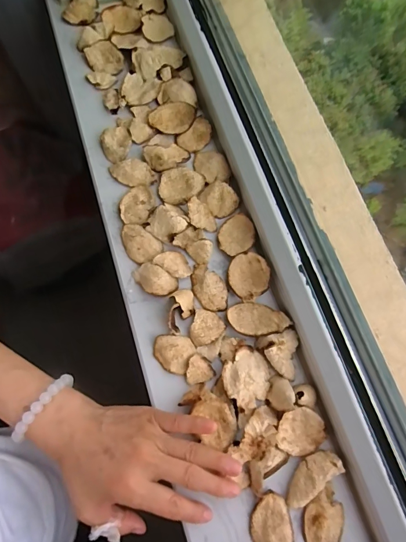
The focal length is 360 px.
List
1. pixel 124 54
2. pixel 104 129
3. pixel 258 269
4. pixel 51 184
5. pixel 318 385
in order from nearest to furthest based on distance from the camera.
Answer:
1. pixel 318 385
2. pixel 258 269
3. pixel 104 129
4. pixel 124 54
5. pixel 51 184

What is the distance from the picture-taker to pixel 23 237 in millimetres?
864

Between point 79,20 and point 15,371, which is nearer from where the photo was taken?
point 15,371

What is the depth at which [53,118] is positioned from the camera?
3.207 feet

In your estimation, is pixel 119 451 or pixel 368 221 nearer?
pixel 119 451

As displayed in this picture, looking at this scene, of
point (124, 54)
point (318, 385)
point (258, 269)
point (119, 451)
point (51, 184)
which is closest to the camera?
point (119, 451)

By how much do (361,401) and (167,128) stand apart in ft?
1.198

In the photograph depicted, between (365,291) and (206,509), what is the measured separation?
27.7cm

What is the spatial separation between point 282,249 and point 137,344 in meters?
0.177

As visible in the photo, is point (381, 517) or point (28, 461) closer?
point (381, 517)

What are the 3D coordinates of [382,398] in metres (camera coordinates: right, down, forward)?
(0.159, 0.113, 0.320)

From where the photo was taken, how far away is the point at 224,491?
0.301 meters

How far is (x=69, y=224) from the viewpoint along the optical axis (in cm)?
89.7

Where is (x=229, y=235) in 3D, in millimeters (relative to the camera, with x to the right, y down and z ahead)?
(29, -40, 403)

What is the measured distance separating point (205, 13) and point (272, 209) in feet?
0.935

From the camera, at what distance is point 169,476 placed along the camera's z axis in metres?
0.294

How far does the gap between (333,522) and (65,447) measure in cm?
24.2

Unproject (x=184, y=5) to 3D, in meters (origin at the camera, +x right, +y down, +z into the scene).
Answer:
(-0.025, -0.351, 0.478)

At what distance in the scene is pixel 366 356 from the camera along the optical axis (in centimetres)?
33.0

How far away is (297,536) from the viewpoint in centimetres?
31.5

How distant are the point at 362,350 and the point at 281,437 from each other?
0.109 meters

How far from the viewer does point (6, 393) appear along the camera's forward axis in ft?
1.041

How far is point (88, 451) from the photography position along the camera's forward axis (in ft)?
0.995
